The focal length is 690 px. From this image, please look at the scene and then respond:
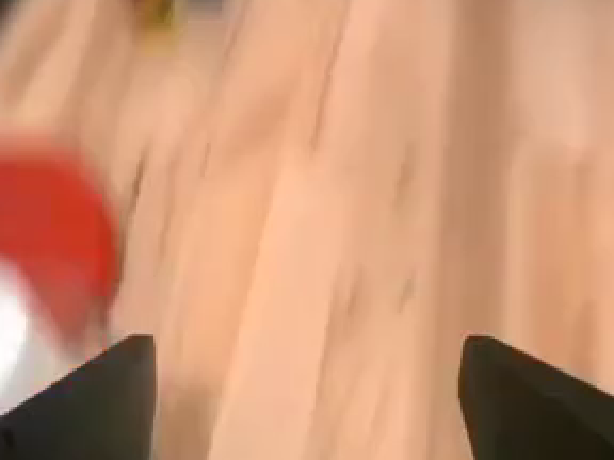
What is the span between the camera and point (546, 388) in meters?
0.087

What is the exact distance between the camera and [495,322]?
357 mm

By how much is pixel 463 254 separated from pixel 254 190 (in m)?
0.125

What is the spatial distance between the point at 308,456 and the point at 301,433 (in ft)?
0.038

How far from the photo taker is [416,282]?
1.220 feet

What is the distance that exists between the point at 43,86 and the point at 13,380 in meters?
0.319

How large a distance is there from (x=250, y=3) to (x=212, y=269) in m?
0.229

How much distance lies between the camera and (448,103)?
0.445m

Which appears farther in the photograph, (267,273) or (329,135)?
(329,135)

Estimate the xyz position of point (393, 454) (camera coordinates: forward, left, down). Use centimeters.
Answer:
(32.0, -3.9, 10.4)

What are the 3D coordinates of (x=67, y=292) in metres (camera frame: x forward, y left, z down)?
(0.339, 0.121, 0.032)

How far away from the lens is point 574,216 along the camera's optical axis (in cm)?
39.4

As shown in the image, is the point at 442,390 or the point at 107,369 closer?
the point at 107,369

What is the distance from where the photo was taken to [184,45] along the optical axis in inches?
18.98

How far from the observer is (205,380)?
34.1 centimetres

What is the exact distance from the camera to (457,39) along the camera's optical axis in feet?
1.570

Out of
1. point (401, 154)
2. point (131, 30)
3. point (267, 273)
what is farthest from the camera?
point (131, 30)

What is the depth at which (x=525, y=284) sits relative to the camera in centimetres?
37.0

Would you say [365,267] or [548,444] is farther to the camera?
[365,267]

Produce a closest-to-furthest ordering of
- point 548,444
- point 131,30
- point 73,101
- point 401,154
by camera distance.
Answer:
point 548,444 < point 401,154 < point 73,101 < point 131,30

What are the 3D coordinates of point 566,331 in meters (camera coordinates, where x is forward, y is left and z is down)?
(0.354, -0.129, 0.051)

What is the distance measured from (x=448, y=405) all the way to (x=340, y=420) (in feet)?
0.172

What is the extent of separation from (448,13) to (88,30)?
25.8cm
